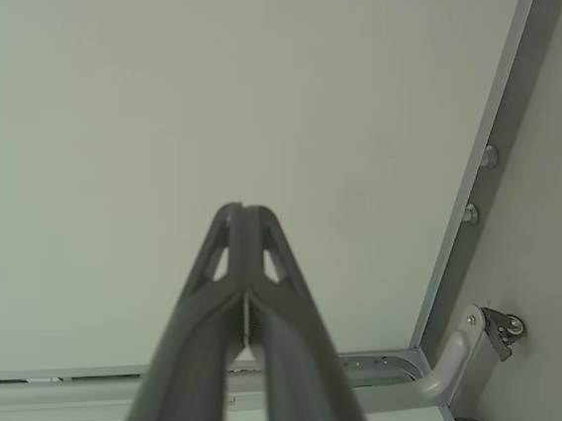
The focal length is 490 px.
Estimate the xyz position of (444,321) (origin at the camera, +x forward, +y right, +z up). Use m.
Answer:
(0.983, 0.313, -0.213)

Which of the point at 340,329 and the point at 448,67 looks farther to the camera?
the point at 340,329

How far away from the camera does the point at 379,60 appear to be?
639 mm

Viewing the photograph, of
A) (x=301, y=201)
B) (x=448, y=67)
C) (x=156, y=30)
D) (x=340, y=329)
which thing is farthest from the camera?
(x=340, y=329)

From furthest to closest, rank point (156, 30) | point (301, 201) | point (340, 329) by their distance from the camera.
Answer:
point (340, 329)
point (301, 201)
point (156, 30)

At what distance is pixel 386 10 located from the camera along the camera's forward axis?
0.60 m

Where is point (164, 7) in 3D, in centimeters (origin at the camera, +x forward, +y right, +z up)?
(55.4, -13.8, 24.4)

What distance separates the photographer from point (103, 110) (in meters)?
0.61

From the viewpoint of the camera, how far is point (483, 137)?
0.73 meters

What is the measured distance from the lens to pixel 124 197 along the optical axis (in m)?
0.69

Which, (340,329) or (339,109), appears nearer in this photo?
(339,109)

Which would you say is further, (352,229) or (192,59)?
(352,229)

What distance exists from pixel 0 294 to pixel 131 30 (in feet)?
1.55

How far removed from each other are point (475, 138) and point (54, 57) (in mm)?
592

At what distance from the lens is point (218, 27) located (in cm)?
57.9

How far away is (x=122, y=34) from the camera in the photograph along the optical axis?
56.0cm

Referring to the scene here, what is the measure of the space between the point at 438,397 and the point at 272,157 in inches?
19.31

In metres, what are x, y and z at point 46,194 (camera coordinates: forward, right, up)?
(0.652, -0.331, 0.022)

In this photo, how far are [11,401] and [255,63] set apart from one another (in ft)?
2.17

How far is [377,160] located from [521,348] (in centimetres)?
36.2

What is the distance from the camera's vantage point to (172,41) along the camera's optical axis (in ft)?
1.90

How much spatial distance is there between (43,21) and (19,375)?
2.069ft

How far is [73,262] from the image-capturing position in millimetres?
727
